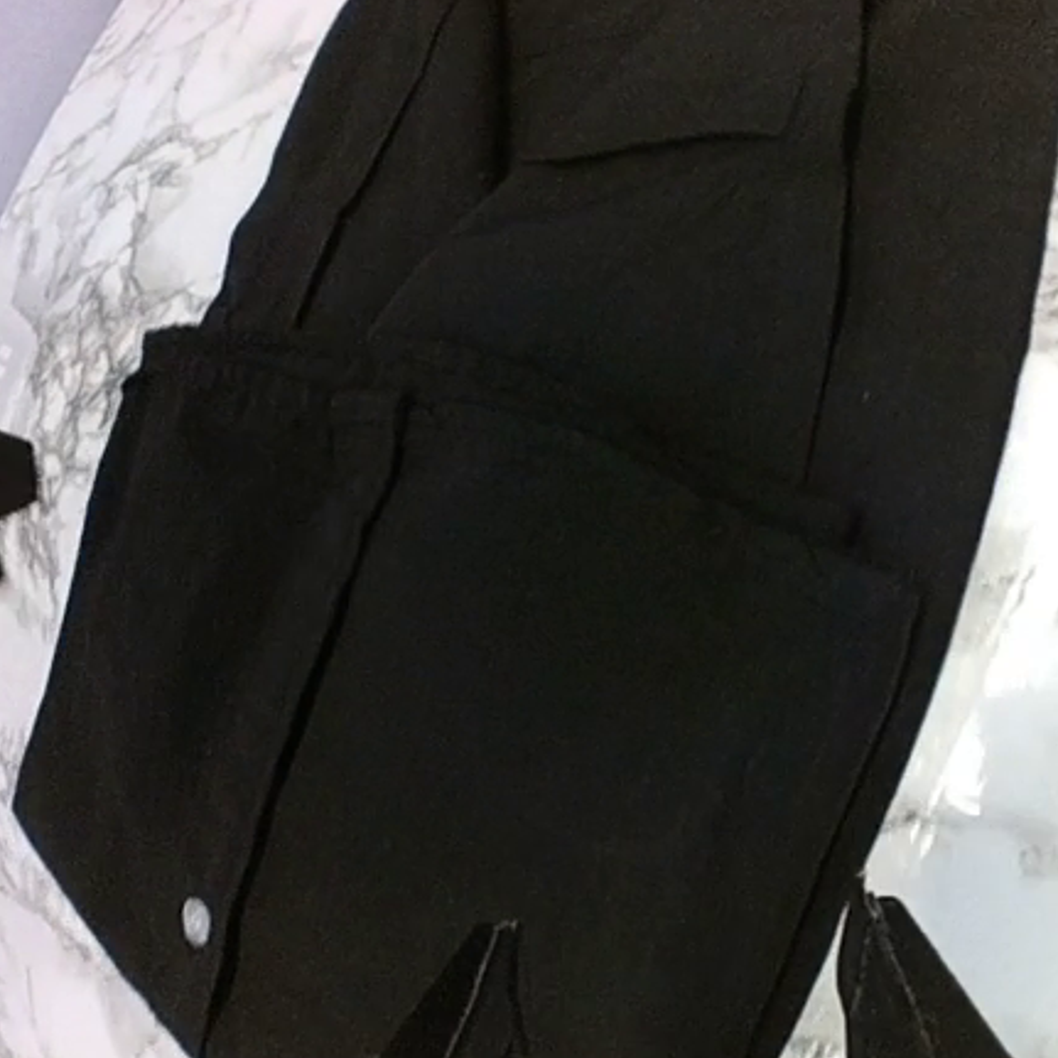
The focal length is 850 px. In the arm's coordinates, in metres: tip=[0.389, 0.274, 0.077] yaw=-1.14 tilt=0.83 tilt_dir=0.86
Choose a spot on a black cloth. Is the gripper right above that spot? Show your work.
Black cloth: pixel (531, 538)
Where the gripper would land: (793, 894)
Error right in the image ≈ -0.053 m
Error up in the image ≈ 0.073 m
Image right, in the arm's axes = (cos(yaw), sin(yaw)) = (cos(-1.14), sin(-1.14)) = (0.418, -0.909)
Image up, in the arm's axes = (-sin(yaw), cos(yaw)) = (0.909, 0.418)
Move = error right * image right + error up * image up = -0.053 * (0.418, -0.909) + 0.073 * (0.909, 0.418) = (0.044, 0.079) m
New position = tip + move = (0.389, 0.274) + (0.044, 0.079) = (0.433, 0.353) m
Distance to move = sqrt(0.044^2 + 0.079^2) = 0.090 m
Lined up (within 0.02 m)? 0.090 >= 0.02, so no
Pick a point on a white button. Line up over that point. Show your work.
White button: pixel (197, 943)
Where the gripper would land: (793, 894)
Error right in the image ≈ -0.168 m
Error up in the image ≈ -0.034 m
Image right, in the arm's axes = (cos(yaw), sin(yaw)) = (cos(-1.14), sin(-1.14)) = (0.418, -0.909)
Image up, in the arm's axes = (-sin(yaw), cos(yaw)) = (0.909, 0.418)
Move = error right * image right + error up * image up = -0.168 * (0.418, -0.909) + (-0.034) * (0.909, 0.418) = (-0.101, 0.139) m
New position = tip + move = (0.389, 0.274) + (-0.101, 0.139) = (0.288, 0.413) m
Distance to move = sqrt((-0.101)^2 + 0.139^2) = 0.172 m
Lined up before the move (within 0.02 m)? 0.172 >= 0.02, so no
